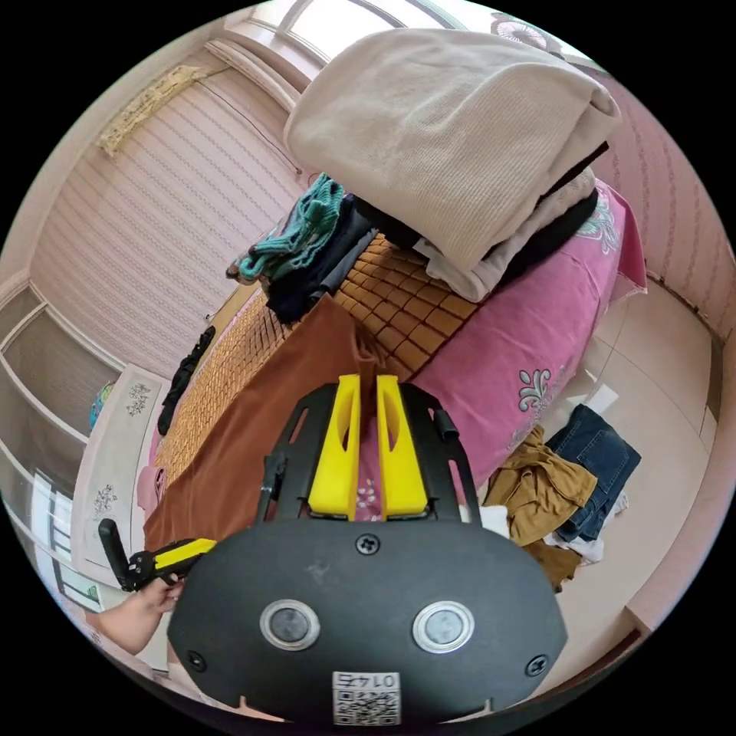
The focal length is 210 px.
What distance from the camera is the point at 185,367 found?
0.95 meters

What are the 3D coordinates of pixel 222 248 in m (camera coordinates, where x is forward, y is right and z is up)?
(1.231, -1.107, 0.951)

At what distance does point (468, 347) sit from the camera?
170mm

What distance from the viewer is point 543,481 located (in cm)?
35.1

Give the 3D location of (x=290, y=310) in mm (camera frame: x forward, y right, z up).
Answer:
(356, -139, 115)

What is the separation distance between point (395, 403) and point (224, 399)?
1.698 ft

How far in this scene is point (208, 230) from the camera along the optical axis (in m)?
1.09

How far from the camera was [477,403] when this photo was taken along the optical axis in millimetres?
154

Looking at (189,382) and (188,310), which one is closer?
(189,382)

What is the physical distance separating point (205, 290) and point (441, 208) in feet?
6.33

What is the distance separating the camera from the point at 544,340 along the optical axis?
0.475 feet

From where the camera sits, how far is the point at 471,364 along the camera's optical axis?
0.16 metres

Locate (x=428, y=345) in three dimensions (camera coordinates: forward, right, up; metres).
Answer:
(0.192, 0.055, 0.027)

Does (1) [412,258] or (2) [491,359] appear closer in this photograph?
(2) [491,359]

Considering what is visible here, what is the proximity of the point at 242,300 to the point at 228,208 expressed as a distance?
0.93 m

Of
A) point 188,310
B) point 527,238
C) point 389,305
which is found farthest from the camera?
point 188,310

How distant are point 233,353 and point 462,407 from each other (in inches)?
25.19

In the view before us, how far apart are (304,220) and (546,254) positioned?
1.163 feet

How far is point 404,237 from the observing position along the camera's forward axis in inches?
6.90

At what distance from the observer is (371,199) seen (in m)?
0.13

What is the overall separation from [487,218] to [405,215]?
5.4 centimetres

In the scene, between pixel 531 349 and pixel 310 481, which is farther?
pixel 531 349

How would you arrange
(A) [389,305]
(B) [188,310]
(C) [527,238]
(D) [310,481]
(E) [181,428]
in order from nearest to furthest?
(D) [310,481] → (C) [527,238] → (A) [389,305] → (E) [181,428] → (B) [188,310]
